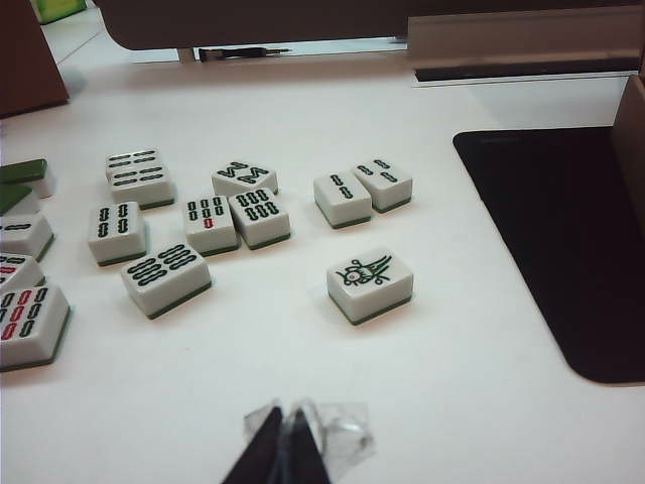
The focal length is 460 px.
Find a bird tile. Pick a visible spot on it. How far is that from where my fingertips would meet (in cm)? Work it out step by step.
Where the fingertips would meet: at (286, 426), depth ~ 9.5 cm
Bird tile: at (371, 286), depth ~ 26.0 cm
Ahead = object depth - fingertip depth = 26.0 - 9.5 = 16.5 cm
Right of the fingertips ~ 3.2 cm
Down from the fingertips ~ -1.3 cm
Total distance = sqrt(ahead**2 + right**2 + down**2) = sqrt(16.5**2 + 3.2**2 + (-1.3)**2) = 16.9 cm
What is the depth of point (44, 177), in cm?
38.9
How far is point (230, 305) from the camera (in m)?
0.284
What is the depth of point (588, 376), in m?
0.233
